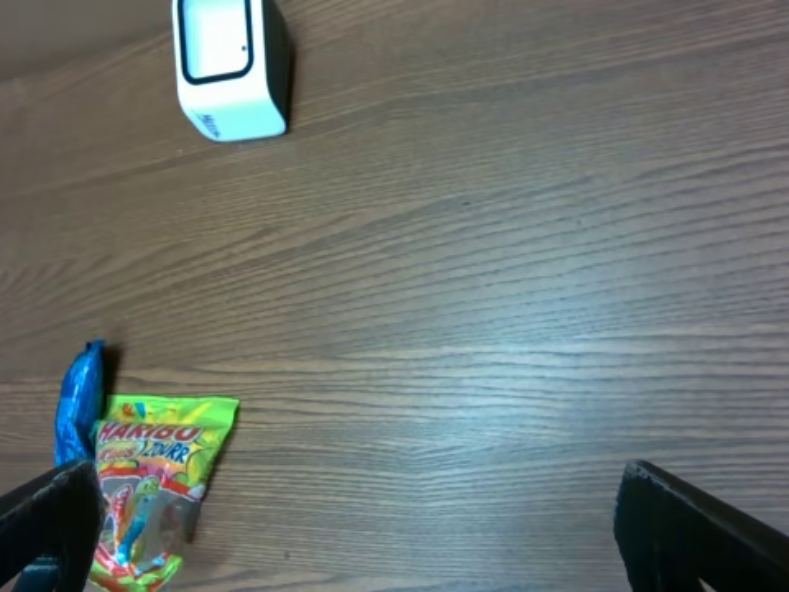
### Left/right offset of the packet @ <160, 434> with respect to the end effector? (Unit: millimeters) Roughly is fine.
I'd say 159 millimeters to the left.

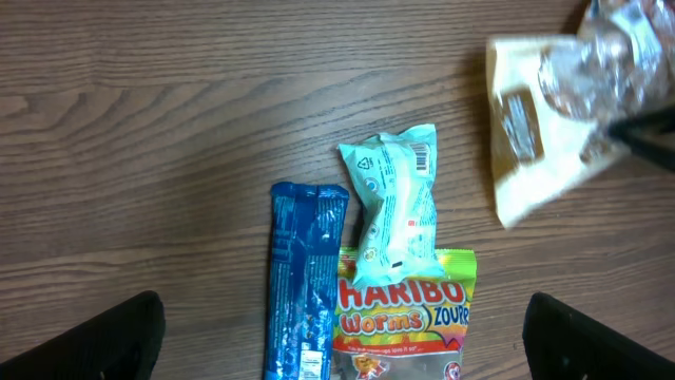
### Left/right offset of the packet @ <390, 162> with respect to the end effector? (Unit: millimeters) Roughly is fine.
I'd say 39 millimeters to the right.

